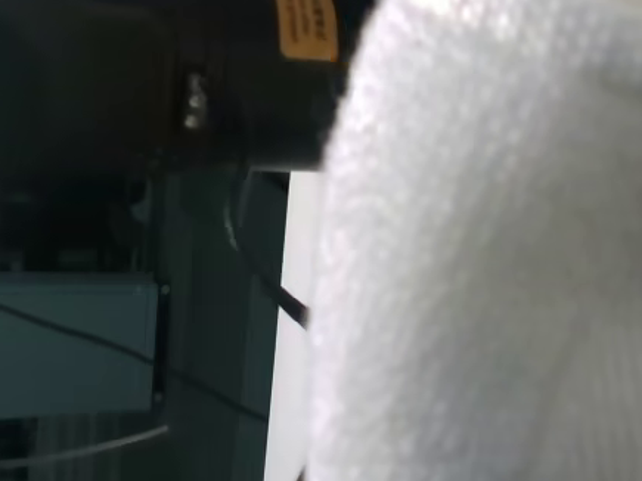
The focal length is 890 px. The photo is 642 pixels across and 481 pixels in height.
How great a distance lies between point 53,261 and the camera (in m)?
2.928

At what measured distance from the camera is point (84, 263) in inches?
117.26

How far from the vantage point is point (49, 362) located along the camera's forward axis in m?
2.640

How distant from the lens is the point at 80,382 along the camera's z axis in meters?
2.667

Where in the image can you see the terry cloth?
(542,285)
